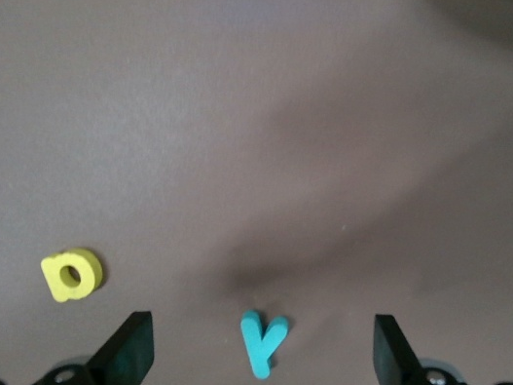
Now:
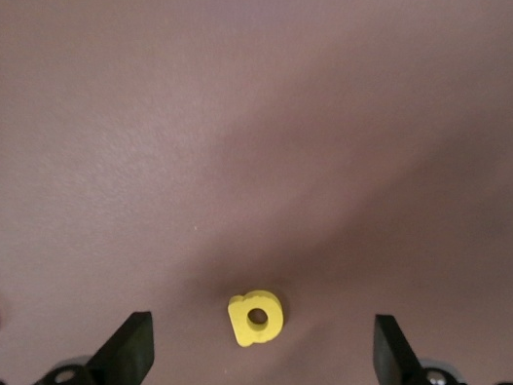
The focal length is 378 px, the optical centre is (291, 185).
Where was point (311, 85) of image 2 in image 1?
[110, 38]
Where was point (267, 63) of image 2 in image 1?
[65, 16]
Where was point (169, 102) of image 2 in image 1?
out of view
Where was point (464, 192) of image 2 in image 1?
[278, 153]
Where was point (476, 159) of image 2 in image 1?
[289, 117]
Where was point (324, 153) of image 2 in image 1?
[129, 110]
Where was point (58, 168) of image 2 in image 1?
out of view
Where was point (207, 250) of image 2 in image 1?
[26, 206]
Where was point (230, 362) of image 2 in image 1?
[58, 316]
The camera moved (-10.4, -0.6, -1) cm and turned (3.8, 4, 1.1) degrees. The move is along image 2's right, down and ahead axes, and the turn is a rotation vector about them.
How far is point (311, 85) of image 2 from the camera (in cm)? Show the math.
Same point in image 1: (110, 38)
Lens distortion: small
Corrected for the turn = (110, 38) rotated by (-3.8, -4, -1.1) degrees = (78, 65)
Disparity in x = 78 - 311 = -233 px
Pixels from centre = 78 - 291 = -213 px
Depth = (focal length · move right - pixels from centre · move ahead) / disparity = (378 · (-10.4) - (-213) · (-1)) / (-233) = (-3931.2 - 213) / (-233) = -4144.2 / (-233) = 17.8 cm
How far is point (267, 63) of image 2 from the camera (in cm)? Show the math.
Same point in image 1: (65, 16)
Lens distortion: small
Corrected for the turn = (65, 16) rotated by (-3.8, -4, -1.1) degrees = (31, 43)
Disparity in x = 31 - 267 = -236 px
Pixels from centre = 31 - 291 = -260 px
Depth = (focal length · move right - pixels from centre · move ahead) / disparity = (378 · (-10.4) - (-260) · (-1)) / (-236) = (-3931.2 - 260) / (-236) = -4191.2 / (-236) = 17.8 cm
